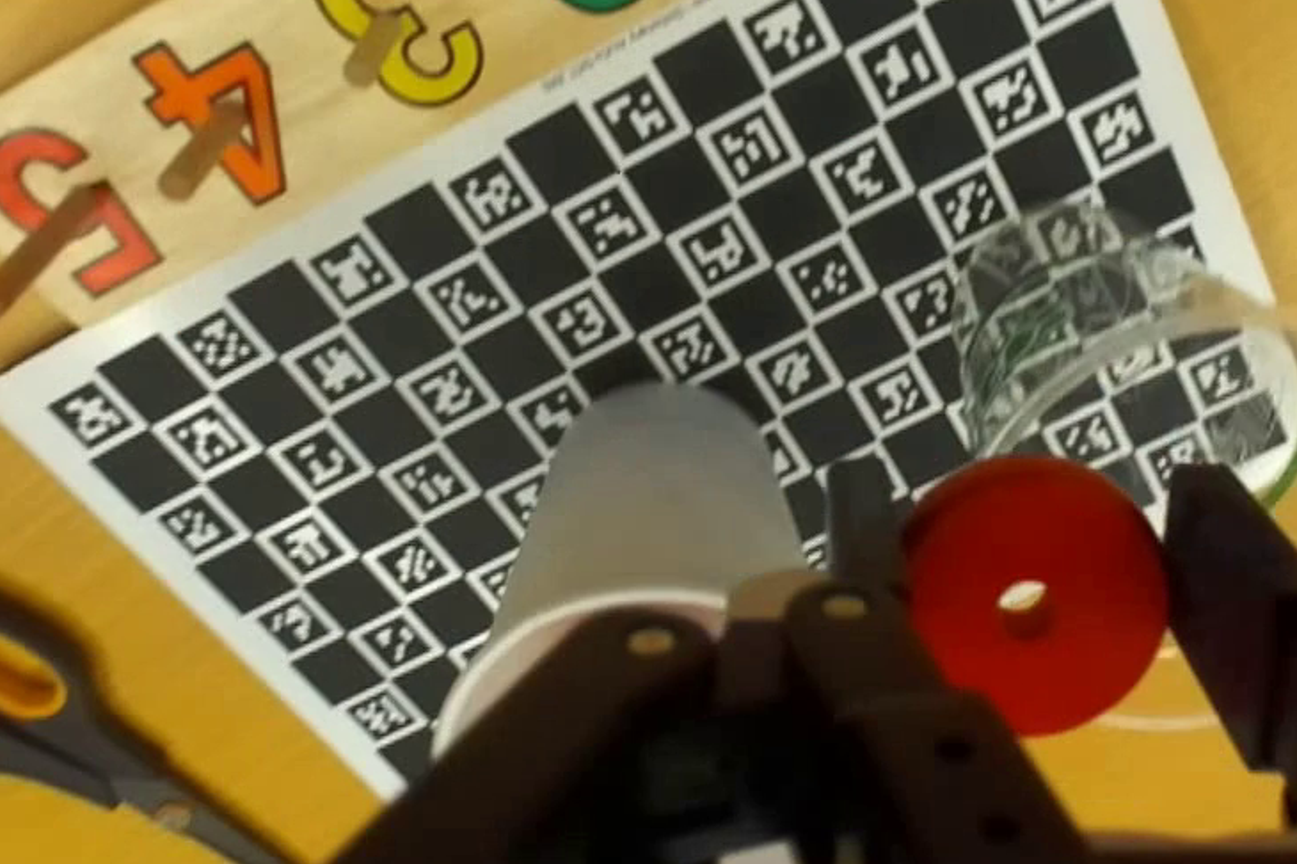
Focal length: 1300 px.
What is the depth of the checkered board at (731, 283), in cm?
34.0
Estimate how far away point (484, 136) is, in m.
0.304
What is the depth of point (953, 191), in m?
0.322
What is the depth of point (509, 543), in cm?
36.0
